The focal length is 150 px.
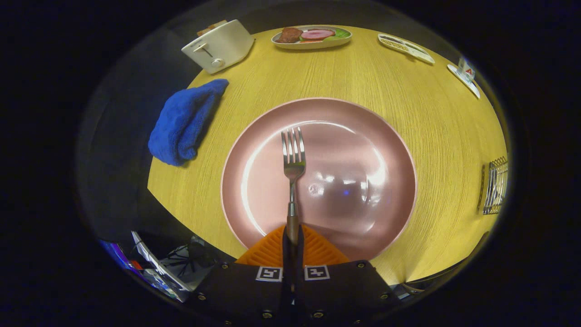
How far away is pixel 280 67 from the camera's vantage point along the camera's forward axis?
0.20 metres

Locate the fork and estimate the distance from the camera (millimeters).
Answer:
[293,159], 140 millimeters

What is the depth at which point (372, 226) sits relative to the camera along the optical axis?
0.367 ft

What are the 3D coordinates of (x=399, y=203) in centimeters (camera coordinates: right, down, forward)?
(9.2, 3.4, 10.5)

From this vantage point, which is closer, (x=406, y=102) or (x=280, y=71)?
(x=406, y=102)

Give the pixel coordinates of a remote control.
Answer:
(405, 47)

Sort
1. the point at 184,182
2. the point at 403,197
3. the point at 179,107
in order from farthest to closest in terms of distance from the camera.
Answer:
the point at 184,182 > the point at 179,107 > the point at 403,197

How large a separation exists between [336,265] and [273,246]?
5.0 centimetres

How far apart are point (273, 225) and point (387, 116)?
187mm

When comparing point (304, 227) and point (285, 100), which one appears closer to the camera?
point (304, 227)

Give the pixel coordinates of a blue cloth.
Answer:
(183,122)

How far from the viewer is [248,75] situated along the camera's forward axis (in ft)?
0.69

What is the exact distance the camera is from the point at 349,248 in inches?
4.33

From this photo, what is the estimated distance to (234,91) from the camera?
0.20 m

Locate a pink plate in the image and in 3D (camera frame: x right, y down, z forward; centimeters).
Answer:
(372, 136), at (7.3, -3.6, 12.5)

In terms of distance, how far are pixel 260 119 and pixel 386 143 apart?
12.3cm

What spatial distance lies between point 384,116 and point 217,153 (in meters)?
0.22

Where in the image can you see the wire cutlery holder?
(494,185)

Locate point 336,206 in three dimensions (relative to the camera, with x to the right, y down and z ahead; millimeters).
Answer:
(37, 38, 127)

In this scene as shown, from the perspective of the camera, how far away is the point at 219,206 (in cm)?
16.2

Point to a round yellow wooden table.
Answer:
(363, 81)

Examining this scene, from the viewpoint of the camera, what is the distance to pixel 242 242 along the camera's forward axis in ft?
0.38

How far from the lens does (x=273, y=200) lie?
0.465 feet
